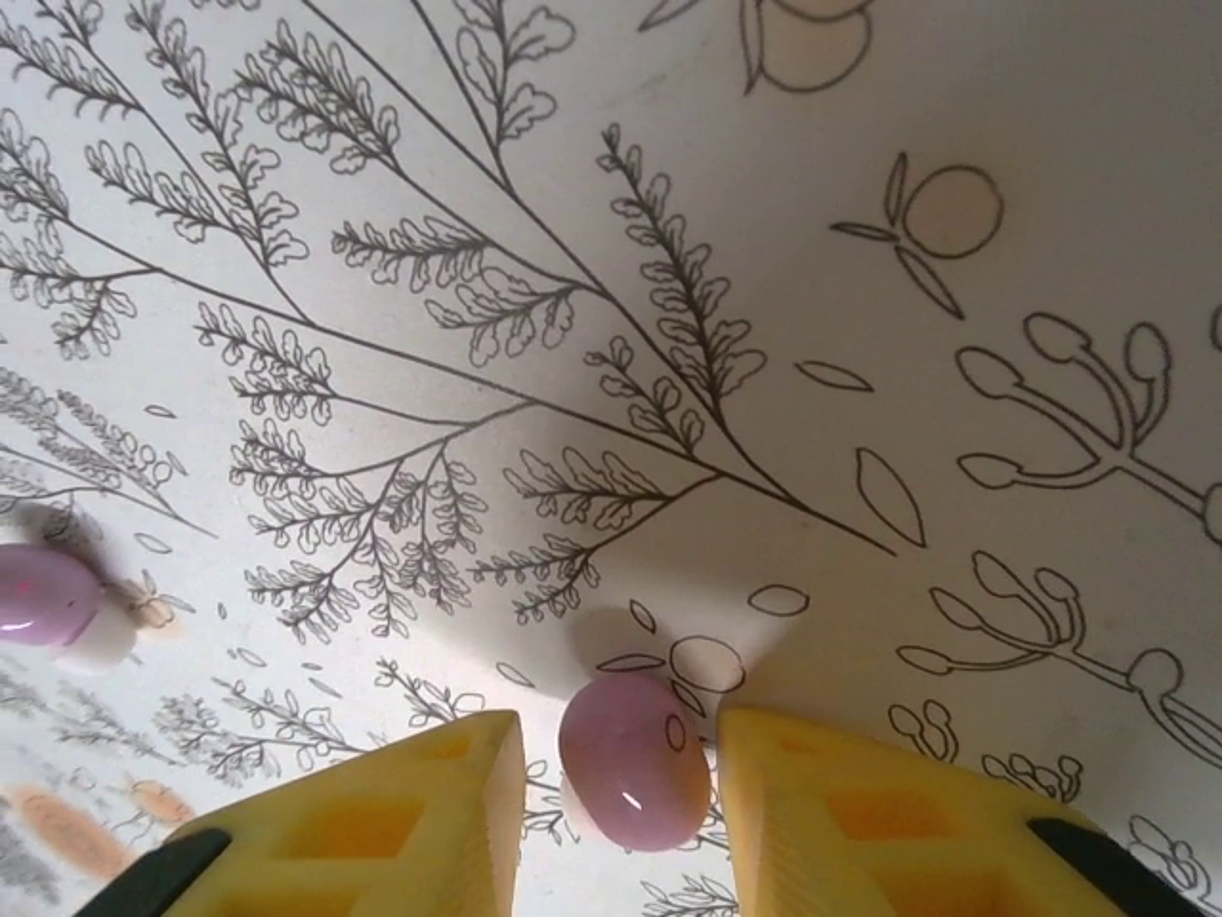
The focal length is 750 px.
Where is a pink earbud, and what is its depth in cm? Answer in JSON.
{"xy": [634, 761], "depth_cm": 8.5}
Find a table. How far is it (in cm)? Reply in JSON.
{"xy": [860, 228], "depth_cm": 5.8}
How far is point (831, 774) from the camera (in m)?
0.072
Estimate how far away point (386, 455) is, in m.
0.088
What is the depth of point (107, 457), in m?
0.106
